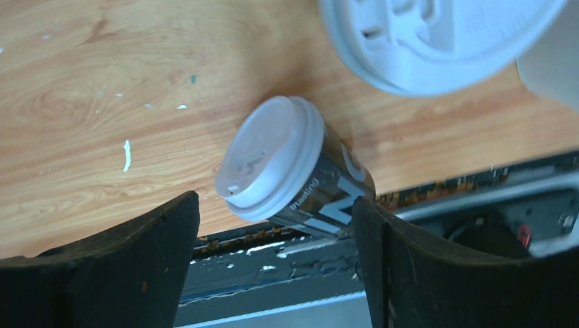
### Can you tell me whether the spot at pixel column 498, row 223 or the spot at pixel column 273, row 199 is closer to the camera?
the spot at pixel column 273, row 199

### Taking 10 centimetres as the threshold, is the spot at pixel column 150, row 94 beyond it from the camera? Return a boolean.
true

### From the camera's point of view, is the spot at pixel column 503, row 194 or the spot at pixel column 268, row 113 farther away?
the spot at pixel column 503, row 194

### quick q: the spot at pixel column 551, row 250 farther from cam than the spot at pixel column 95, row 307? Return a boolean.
true

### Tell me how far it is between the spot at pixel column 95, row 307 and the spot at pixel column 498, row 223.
33.5 centimetres

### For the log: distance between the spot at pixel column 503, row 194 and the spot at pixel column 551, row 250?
10.1 centimetres

